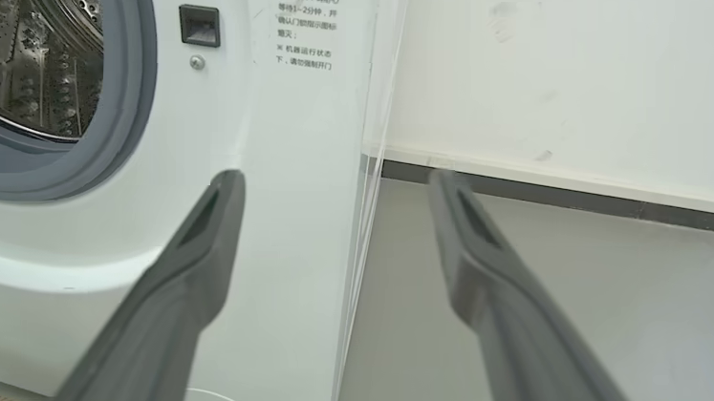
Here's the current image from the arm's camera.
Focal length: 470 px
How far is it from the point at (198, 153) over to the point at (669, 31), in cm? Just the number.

79

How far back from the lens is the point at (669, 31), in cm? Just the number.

75

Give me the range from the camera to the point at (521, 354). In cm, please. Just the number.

7

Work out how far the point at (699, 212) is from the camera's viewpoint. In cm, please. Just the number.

93

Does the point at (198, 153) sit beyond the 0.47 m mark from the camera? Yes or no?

No

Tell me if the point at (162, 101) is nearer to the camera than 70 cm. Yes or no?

Yes

